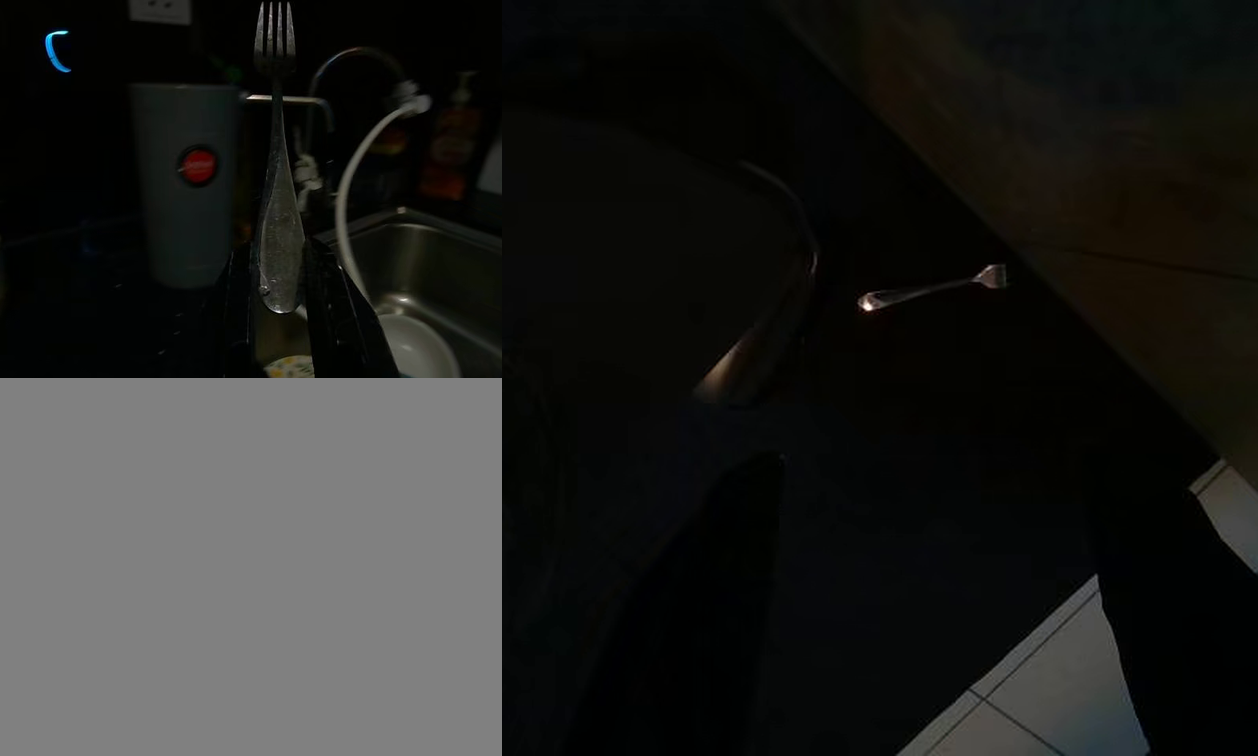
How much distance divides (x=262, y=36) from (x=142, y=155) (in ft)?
0.939

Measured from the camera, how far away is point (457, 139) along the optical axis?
0.704m

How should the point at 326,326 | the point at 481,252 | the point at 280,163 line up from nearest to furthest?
the point at 326,326, the point at 280,163, the point at 481,252

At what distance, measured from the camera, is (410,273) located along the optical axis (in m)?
0.690

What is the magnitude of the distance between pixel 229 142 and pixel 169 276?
0.626 ft

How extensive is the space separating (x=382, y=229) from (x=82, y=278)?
530 mm

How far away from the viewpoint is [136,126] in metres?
0.380

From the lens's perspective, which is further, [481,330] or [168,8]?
[481,330]

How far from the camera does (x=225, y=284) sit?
0.086 metres

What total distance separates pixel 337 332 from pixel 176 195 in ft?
1.097

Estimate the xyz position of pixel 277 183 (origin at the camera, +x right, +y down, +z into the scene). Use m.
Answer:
(0.009, -0.002, 0.116)

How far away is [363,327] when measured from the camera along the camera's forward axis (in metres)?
0.073

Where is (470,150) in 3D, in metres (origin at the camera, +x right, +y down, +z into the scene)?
(0.479, -0.084, 0.704)

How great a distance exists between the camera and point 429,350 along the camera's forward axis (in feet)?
1.773

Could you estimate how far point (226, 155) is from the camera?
397 mm

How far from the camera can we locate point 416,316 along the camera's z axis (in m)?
0.671

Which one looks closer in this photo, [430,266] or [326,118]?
[326,118]

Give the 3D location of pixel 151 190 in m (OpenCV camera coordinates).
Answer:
(-0.120, 0.002, 0.395)

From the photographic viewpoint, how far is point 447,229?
654mm

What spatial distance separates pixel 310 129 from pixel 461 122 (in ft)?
1.243

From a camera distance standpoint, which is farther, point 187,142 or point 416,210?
point 416,210

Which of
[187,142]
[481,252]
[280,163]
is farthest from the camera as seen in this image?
[481,252]

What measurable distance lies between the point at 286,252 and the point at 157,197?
31.5cm
